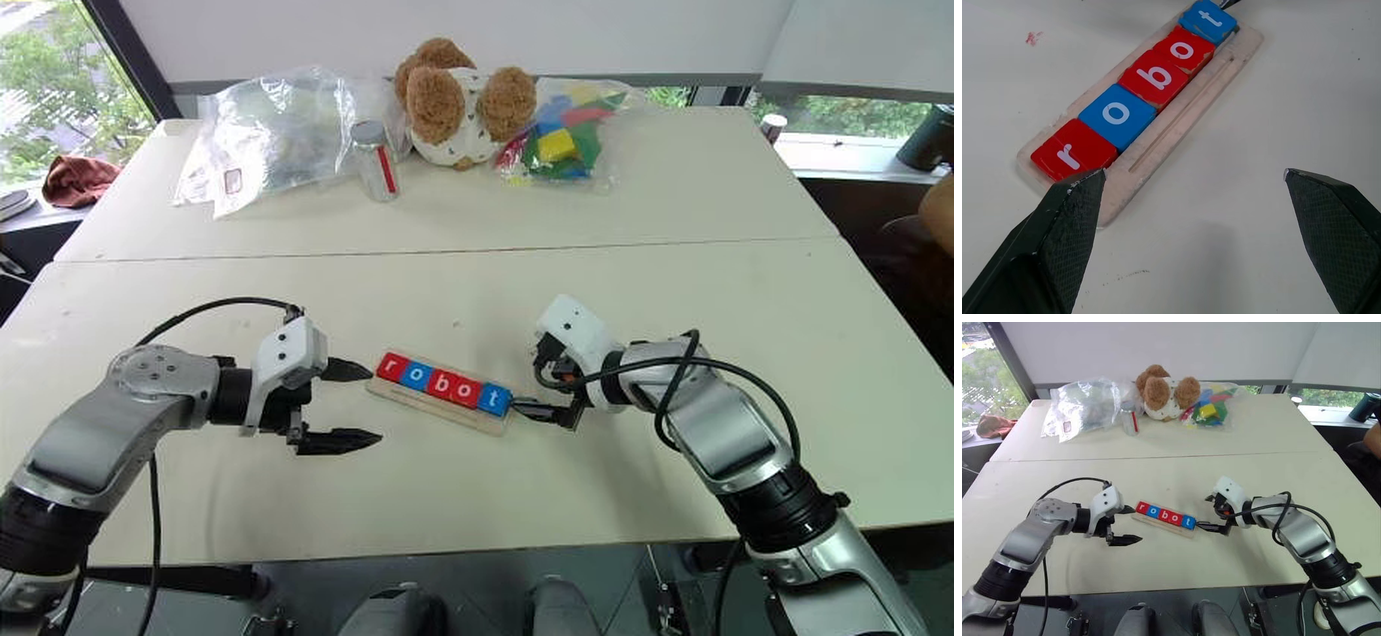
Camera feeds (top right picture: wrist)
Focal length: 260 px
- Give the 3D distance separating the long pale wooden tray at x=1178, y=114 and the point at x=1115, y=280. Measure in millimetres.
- ~91 mm
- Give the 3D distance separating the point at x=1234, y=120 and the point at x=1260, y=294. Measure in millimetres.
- ~93 mm
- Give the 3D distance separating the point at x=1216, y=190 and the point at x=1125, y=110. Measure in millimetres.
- ~65 mm
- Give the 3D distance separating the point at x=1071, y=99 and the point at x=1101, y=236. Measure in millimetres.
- ~76 mm
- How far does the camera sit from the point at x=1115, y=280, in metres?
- Roughly 0.111 m from the viewpoint.
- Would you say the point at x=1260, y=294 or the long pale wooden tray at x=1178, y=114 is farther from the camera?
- The long pale wooden tray at x=1178, y=114 is the more distant one.
